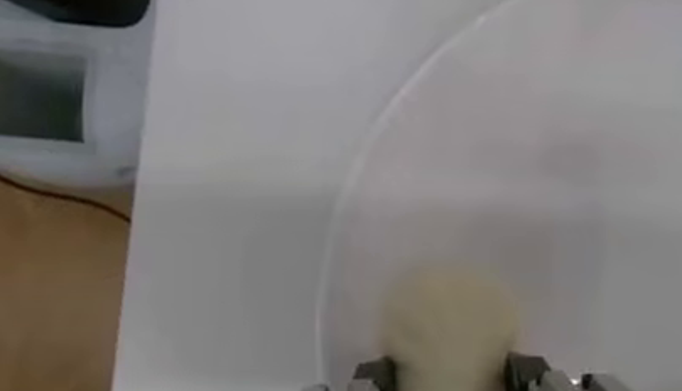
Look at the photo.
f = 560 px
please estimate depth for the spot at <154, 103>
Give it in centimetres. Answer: The camera is 27.7 centimetres from the spot at <154, 103>.
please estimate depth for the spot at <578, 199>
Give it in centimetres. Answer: The camera is 24.1 centimetres from the spot at <578, 199>.
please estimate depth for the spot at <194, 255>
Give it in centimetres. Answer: The camera is 26.4 centimetres from the spot at <194, 255>.
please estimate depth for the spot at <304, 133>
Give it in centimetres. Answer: The camera is 26.7 centimetres from the spot at <304, 133>.
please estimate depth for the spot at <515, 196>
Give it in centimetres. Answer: The camera is 24.4 centimetres from the spot at <515, 196>.
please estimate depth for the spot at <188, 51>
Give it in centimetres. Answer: The camera is 27.9 centimetres from the spot at <188, 51>.
